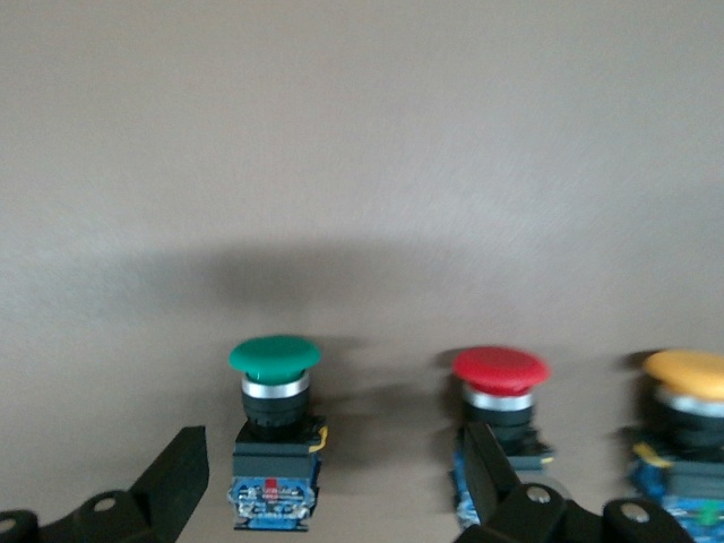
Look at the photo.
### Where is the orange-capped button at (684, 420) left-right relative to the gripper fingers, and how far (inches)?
6 inches to the right or so.

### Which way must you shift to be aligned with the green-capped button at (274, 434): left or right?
Left, that's it.

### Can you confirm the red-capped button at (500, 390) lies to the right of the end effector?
Yes

